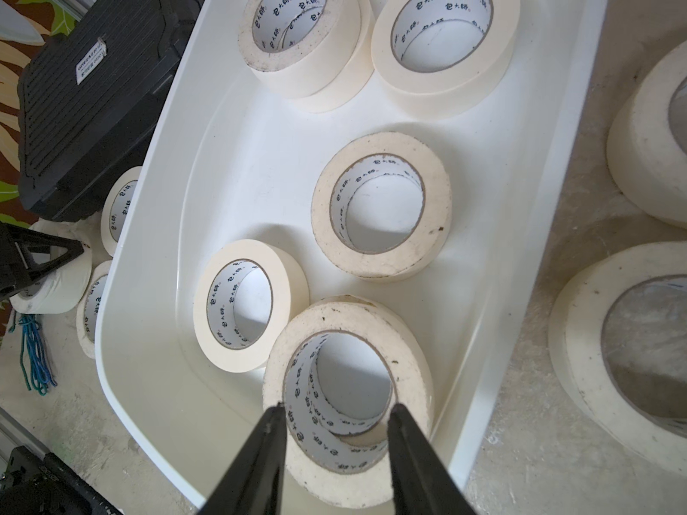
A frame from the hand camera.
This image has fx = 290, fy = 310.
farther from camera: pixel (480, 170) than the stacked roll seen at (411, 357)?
Yes
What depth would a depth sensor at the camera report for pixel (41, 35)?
537 mm
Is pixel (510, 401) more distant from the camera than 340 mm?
No
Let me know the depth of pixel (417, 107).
258 mm
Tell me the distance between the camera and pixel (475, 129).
256 mm
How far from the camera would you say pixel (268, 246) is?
272 mm
